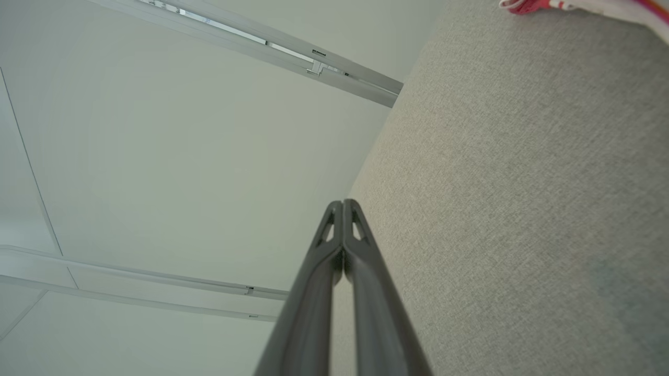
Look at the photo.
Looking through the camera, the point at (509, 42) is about 19.7 centimeters away.
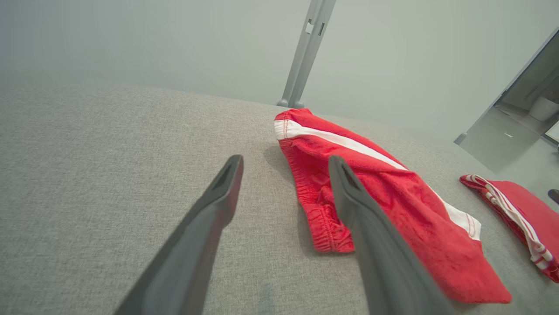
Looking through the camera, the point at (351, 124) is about 46.3 centimeters away.
